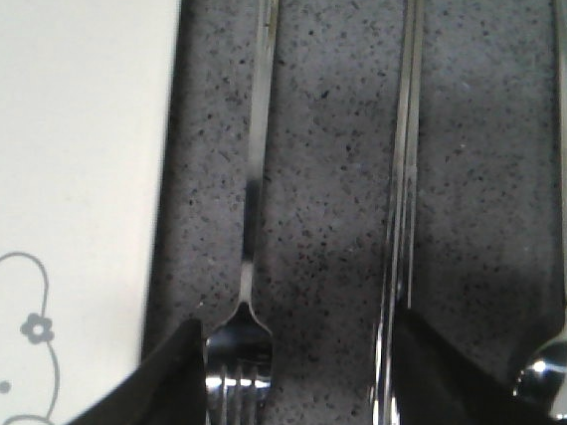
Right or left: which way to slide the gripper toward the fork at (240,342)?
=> Left
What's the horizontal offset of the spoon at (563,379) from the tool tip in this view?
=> Right by 0.100 m
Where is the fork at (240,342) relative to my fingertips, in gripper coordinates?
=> Left by 0.021 m, down by 0.033 m, forward by 0.051 m
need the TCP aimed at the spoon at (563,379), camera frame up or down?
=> Down
